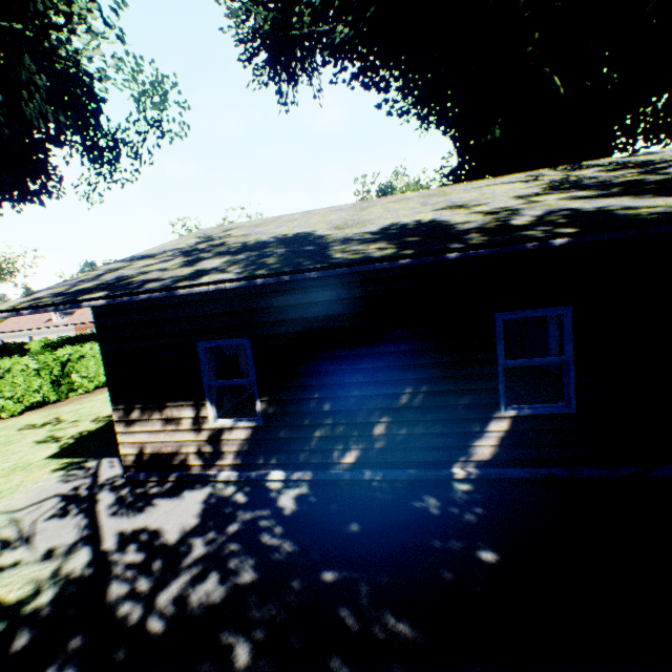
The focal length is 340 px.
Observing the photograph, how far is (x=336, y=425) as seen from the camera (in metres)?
5.78

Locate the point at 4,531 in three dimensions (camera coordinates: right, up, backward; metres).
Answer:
(-5.48, -3.24, -5.55)

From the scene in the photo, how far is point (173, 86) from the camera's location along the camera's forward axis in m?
18.3

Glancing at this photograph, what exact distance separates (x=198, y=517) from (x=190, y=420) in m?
1.71

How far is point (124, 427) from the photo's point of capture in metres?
6.62

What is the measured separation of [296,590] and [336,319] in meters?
3.61

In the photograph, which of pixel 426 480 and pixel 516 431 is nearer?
pixel 516 431

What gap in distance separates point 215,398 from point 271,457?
173 inches

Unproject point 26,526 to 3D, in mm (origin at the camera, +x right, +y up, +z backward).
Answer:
(-5180, -3193, -5629)

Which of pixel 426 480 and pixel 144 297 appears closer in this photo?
pixel 144 297

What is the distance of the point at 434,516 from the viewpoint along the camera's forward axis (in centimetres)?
472

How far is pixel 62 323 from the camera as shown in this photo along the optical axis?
44.4 metres

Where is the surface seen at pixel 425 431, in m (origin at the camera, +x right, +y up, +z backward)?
(1.47, -1.56, -5.50)

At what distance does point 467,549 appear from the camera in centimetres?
407

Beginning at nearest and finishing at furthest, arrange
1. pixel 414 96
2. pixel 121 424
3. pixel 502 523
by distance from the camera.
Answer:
1. pixel 502 523
2. pixel 121 424
3. pixel 414 96

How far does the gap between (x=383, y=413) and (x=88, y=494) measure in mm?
5889

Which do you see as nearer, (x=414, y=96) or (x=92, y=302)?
(x=92, y=302)

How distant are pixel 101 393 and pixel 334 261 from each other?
1609cm

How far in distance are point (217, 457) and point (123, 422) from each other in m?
2.06

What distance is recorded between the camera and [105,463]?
25.5 feet

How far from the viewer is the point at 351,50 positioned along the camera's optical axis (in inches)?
650

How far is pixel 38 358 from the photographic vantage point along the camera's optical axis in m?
13.9

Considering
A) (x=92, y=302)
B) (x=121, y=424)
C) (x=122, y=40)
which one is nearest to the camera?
(x=92, y=302)
